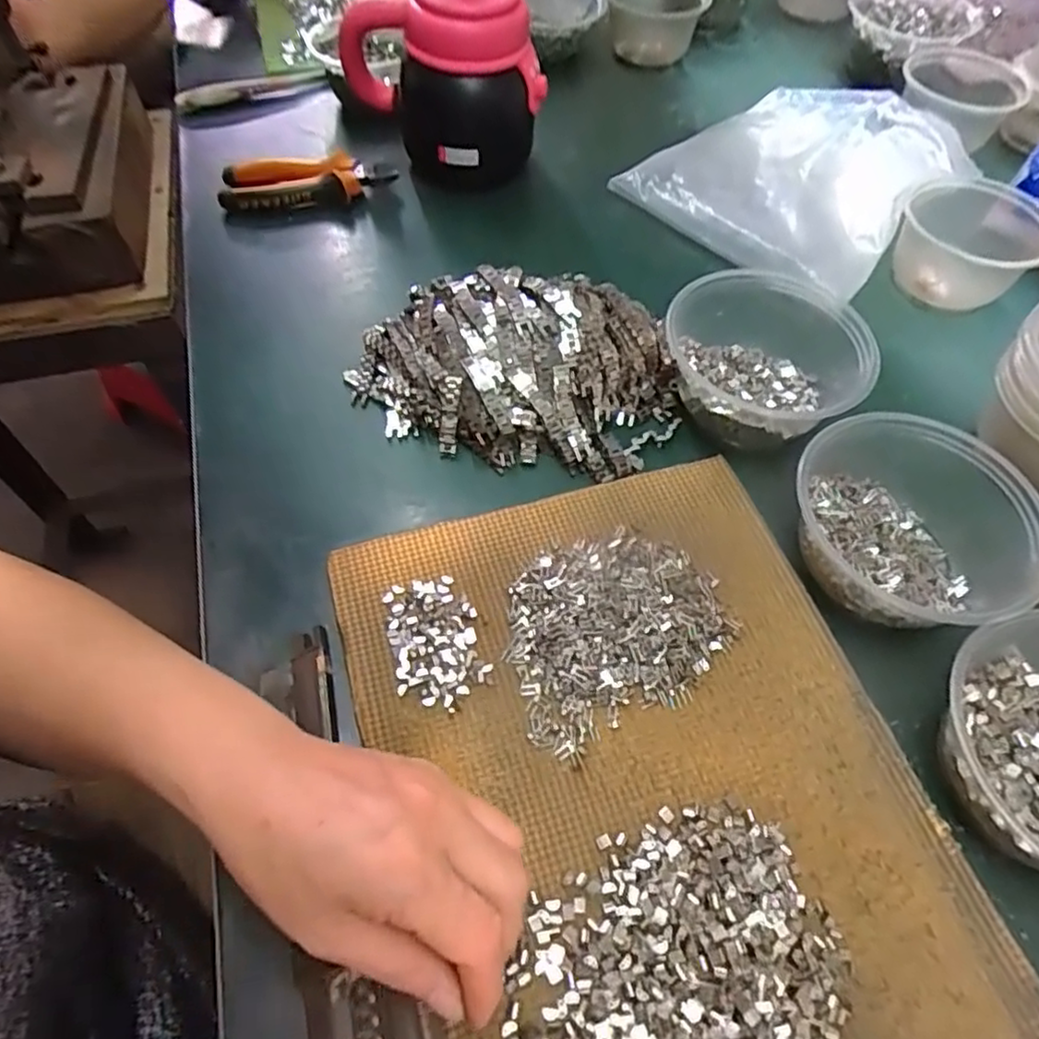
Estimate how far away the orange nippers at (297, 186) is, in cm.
60.9
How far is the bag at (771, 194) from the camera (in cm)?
62.7
